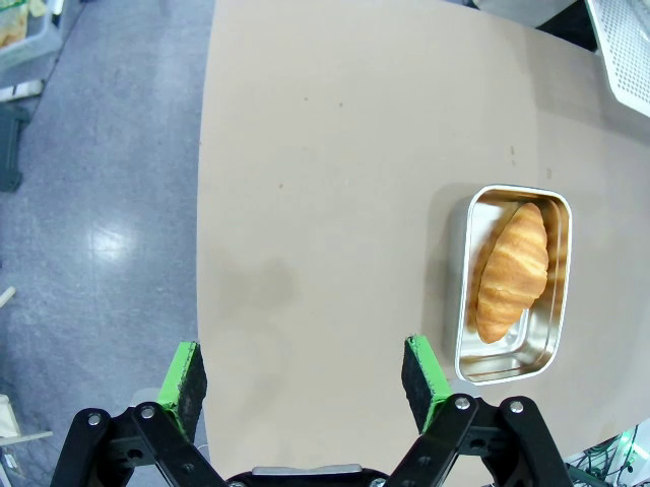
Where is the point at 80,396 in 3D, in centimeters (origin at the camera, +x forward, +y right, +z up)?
(118.0, -94.4, -57.9)

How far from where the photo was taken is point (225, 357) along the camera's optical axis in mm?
337

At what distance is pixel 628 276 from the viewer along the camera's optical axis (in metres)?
0.378

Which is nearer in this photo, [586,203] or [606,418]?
[586,203]

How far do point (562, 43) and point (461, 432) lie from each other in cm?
48.3

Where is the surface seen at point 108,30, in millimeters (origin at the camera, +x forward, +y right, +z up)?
(1046, -782, 825)

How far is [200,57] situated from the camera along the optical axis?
1093 millimetres

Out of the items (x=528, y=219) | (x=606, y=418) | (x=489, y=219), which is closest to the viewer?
(x=528, y=219)

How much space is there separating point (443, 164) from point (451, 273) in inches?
4.23

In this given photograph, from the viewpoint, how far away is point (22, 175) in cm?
107.3

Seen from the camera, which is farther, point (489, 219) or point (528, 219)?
point (489, 219)

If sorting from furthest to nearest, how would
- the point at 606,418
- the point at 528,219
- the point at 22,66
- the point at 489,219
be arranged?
the point at 22,66 > the point at 606,418 > the point at 489,219 > the point at 528,219

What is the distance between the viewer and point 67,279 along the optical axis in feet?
3.729

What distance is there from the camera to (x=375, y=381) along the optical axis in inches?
13.97

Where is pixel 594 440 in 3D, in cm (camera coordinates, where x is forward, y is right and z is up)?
(40.6, 43.8, -29.9)

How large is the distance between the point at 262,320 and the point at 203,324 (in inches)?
2.23

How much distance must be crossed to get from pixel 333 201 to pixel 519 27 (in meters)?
0.312

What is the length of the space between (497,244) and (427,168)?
0.331ft

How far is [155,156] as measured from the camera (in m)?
1.123

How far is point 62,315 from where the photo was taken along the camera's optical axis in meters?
1.146

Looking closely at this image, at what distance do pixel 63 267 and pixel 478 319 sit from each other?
1.348 meters

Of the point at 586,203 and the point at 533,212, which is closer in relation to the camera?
the point at 533,212

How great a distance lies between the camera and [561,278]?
12.32 inches
